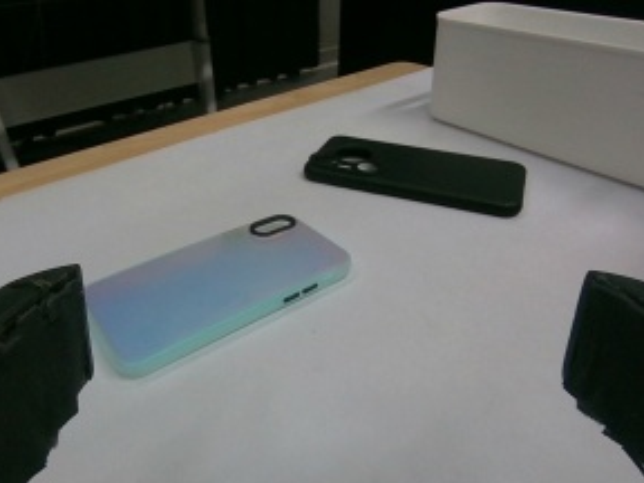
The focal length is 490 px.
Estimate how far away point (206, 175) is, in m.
0.402
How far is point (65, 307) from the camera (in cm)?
7.9
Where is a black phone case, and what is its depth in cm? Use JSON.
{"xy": [417, 175], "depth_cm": 37.2}
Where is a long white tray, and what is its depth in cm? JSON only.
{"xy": [600, 95], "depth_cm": 35.8}
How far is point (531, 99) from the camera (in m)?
0.398
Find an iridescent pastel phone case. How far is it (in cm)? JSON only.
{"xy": [220, 289], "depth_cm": 27.0}
